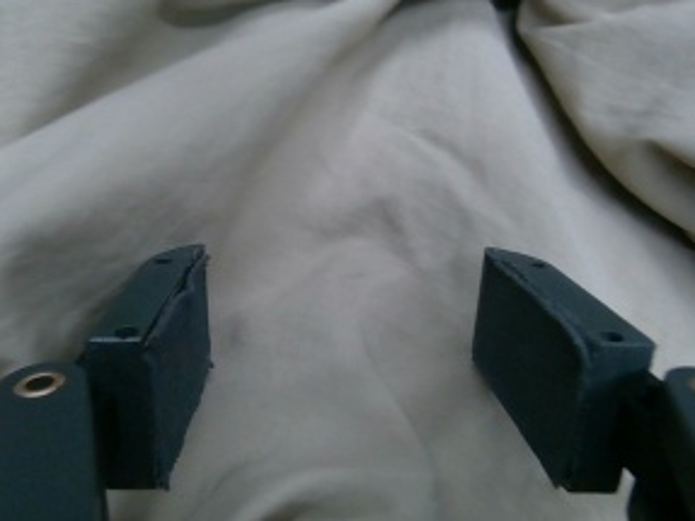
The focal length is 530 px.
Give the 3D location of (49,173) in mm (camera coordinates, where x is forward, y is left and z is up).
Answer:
(102, 62, 18)

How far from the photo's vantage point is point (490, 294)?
10.0 centimetres

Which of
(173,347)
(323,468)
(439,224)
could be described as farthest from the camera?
(439,224)

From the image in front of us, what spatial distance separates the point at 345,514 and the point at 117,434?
51 millimetres

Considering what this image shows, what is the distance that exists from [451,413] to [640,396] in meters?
0.049

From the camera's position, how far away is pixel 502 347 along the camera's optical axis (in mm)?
96

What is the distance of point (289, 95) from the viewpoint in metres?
0.132

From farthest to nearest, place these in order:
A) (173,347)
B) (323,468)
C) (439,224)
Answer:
1. (439,224)
2. (323,468)
3. (173,347)

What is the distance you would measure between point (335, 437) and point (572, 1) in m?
0.141

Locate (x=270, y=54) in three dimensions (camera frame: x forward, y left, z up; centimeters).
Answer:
(13.2, 2.0, 5.2)

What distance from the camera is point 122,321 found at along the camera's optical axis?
7.3 centimetres

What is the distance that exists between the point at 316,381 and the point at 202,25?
0.340 feet

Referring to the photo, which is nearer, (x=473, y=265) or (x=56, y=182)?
(x=56, y=182)

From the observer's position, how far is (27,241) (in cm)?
9.4

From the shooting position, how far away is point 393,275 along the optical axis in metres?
0.134

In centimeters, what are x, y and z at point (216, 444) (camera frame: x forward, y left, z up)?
(10.5, 2.7, -3.8)

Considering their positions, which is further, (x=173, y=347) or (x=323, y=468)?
(x=323, y=468)

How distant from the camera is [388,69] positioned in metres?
0.160

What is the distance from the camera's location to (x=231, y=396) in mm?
112

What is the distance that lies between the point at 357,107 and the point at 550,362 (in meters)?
0.097

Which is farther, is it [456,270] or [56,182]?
[456,270]

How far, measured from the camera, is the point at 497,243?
0.438 ft

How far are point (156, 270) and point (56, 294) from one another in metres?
0.026
